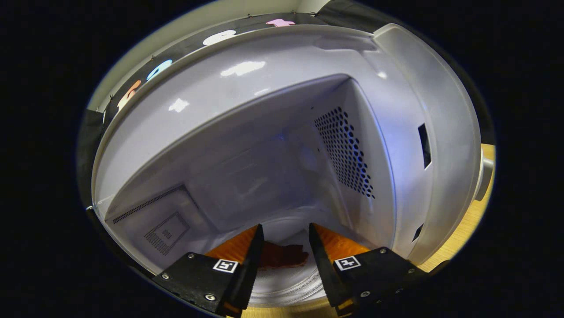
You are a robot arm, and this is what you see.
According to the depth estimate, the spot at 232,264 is 0.056 m from the camera.
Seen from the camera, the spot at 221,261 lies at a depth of 0.056 m.
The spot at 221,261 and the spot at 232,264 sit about 0.007 m from each other.
